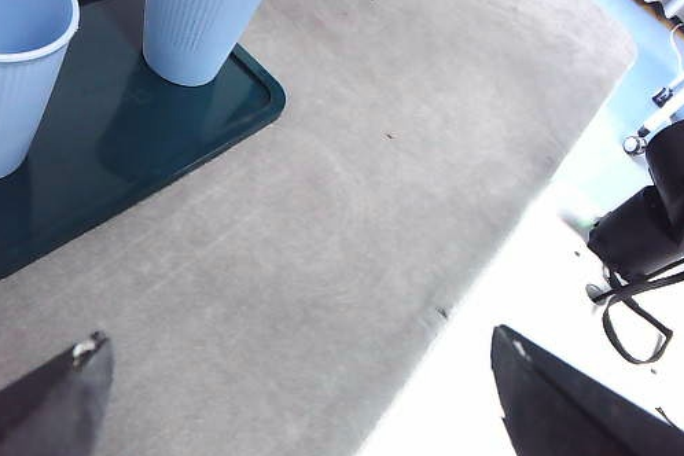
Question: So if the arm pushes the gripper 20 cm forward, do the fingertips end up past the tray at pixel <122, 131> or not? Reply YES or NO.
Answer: NO

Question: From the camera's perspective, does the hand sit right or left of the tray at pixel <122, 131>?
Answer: Right

